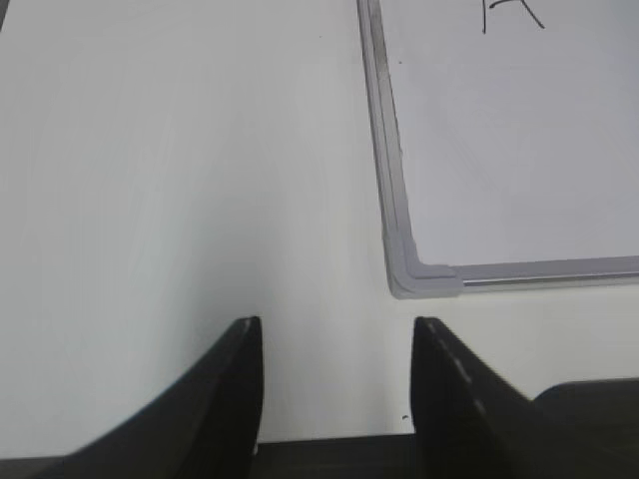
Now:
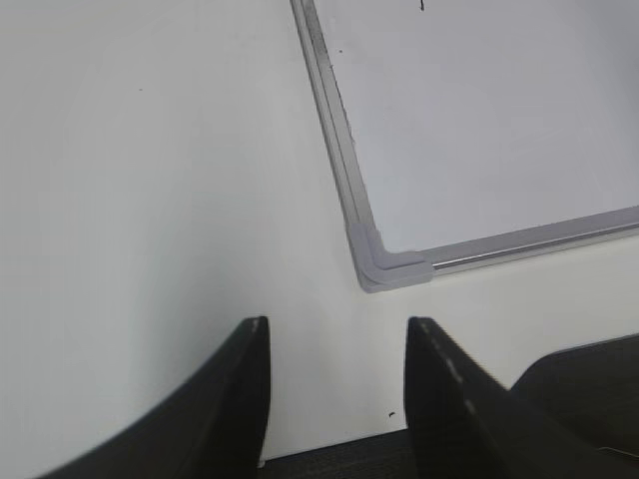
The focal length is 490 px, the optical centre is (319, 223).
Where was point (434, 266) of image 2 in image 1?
[465, 283]
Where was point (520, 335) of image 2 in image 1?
[539, 361]
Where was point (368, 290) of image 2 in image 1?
[398, 297]
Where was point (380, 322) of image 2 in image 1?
[405, 329]
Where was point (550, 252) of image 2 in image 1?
[579, 286]
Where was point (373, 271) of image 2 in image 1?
[405, 279]
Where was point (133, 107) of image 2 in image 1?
[195, 90]
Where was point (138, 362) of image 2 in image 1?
[173, 331]
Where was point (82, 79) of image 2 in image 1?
[151, 56]
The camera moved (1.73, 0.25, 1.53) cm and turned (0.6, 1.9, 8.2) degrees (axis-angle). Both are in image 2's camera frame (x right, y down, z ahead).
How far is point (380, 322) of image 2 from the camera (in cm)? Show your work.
In image 1: (405, 329)
Lens distortion: small
Without the rotation = (405, 329) rotated by (-0.6, -1.9, -8.2) degrees = (403, 322)
Parallax in x = 403 - 380 = 23 px
Pixels from centre = 403 - 319 = 84 px
Depth = (focal length * move right - pixels from centre * move ahead) / parallax = (490 * 1.73 - 84 * 1.53) / 23 = (847.7 - 128.52) / 23 = 719.18 / 23 = 31.3 cm
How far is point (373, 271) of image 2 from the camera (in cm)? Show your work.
In image 1: (405, 279)
Lens distortion: small
Without the rotation = (405, 279) rotated by (-0.6, -1.9, -8.2) degrees = (396, 272)
Parallax in x = 396 - 373 = 23 px
Pixels from centre = 396 - 319 = 77 px
Depth = (focal length * move right - pixels from centre * move ahead) / parallax = (490 * 1.73 - 77 * 1.53) / 23 = (847.7 - 117.81) / 23 = 729.89 / 23 = 31.7 cm
